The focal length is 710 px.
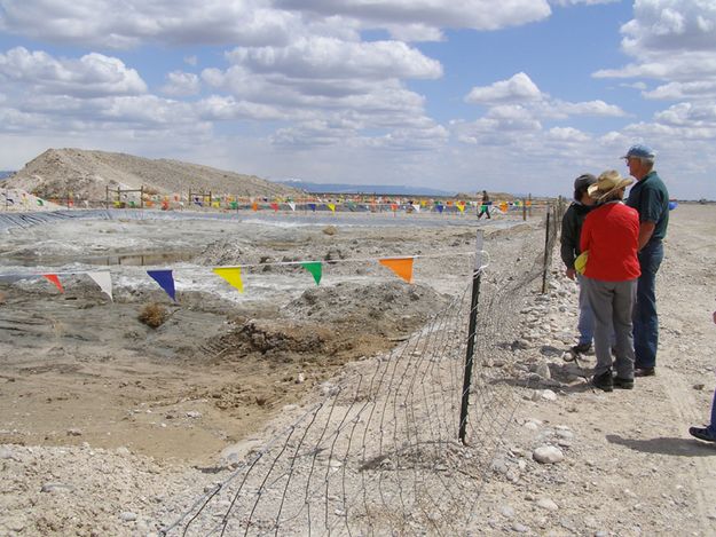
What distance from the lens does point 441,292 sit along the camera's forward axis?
15.5 metres

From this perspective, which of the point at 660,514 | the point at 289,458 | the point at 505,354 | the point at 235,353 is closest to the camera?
the point at 660,514

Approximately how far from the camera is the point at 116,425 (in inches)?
314

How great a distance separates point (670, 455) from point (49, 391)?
7.56m

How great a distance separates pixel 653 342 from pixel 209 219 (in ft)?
128

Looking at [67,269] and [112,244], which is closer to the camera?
[67,269]

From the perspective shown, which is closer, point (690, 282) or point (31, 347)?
point (31, 347)

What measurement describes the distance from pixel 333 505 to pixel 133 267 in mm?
16974

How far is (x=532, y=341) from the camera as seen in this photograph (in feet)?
28.9

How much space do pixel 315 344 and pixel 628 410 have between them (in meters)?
5.99

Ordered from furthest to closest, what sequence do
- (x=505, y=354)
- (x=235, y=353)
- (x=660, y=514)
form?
(x=235, y=353), (x=505, y=354), (x=660, y=514)

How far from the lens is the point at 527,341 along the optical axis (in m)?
8.76

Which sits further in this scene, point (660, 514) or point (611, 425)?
point (611, 425)

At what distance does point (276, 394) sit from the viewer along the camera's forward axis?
896cm

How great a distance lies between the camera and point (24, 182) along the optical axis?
220 feet

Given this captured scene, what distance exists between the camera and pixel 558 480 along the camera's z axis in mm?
4965

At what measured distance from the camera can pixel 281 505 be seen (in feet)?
15.4

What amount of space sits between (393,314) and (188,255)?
14.0 metres

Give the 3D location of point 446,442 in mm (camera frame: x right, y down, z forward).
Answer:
(673, 1329, 5449)

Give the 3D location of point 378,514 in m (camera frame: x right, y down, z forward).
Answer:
(0.13, 1.56, 4.51)

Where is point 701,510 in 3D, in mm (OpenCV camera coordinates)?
(2202, 1549, 4574)

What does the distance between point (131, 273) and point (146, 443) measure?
11.7 meters

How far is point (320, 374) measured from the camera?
31.8 feet
